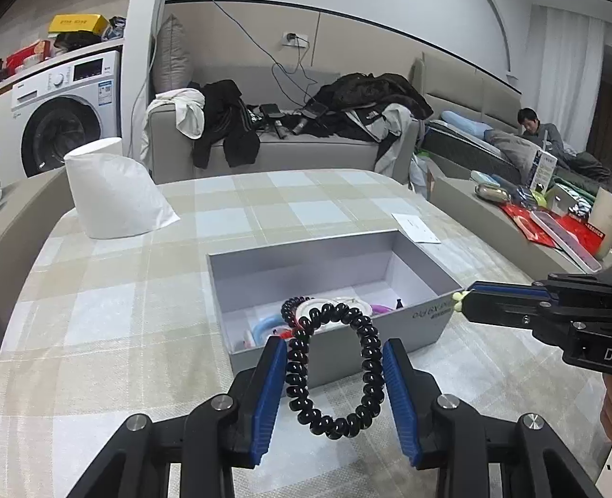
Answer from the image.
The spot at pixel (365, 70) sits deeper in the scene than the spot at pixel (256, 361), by 1.6 m.
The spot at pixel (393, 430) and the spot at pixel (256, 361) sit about 0.1 m from each other.
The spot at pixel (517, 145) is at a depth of 1.4 m.
